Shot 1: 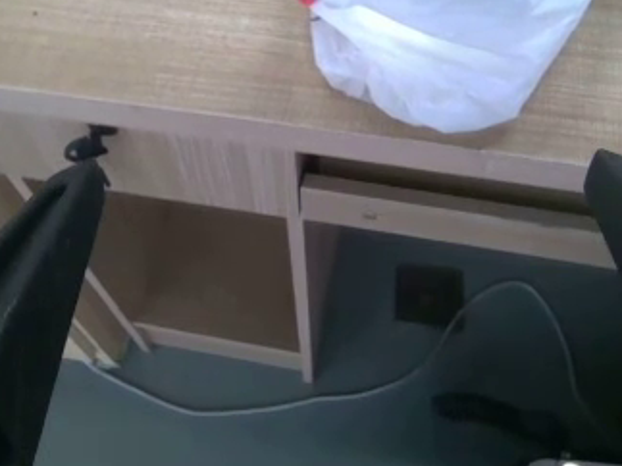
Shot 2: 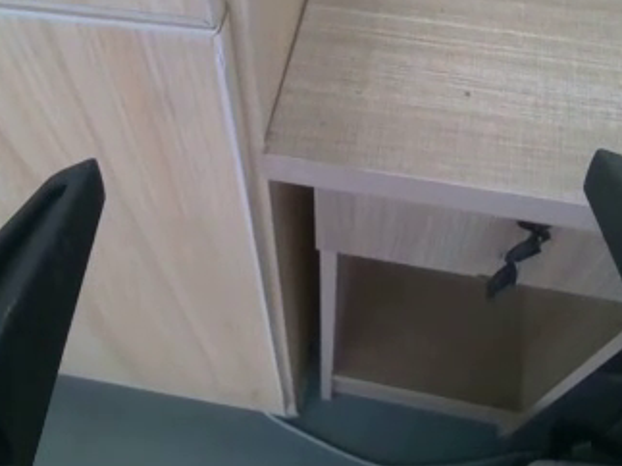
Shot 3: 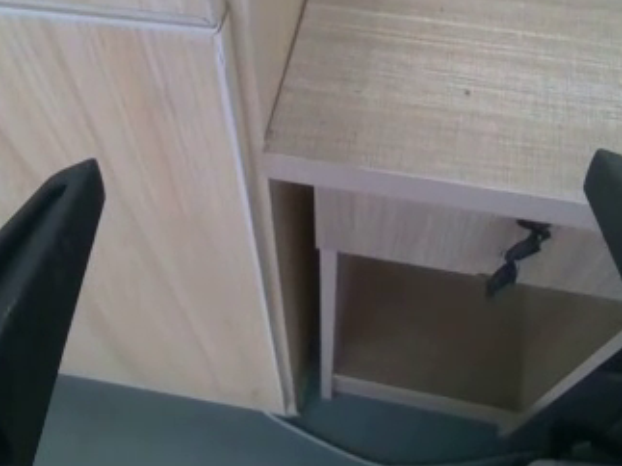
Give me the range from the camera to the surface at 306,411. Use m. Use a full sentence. The z-distance from the camera to the surface at 306,411 is 0.939 m.
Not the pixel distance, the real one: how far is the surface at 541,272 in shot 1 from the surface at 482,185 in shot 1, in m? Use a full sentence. Measured point to point, the surface at 541,272 in shot 1 and the surface at 482,185 in shot 1 are 0.673 m apart.
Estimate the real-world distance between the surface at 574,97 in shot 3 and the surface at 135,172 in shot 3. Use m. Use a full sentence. Between the surface at 574,97 in shot 3 and the surface at 135,172 in shot 3, the distance is 0.267 m.
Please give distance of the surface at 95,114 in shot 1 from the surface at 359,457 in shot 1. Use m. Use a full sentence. In the real scene, the surface at 95,114 in shot 1 and the surface at 359,457 in shot 1 are separated by 0.683 m, point to point.
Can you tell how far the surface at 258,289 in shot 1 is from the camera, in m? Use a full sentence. The surface at 258,289 in shot 1 has a depth from the camera of 0.912 m.
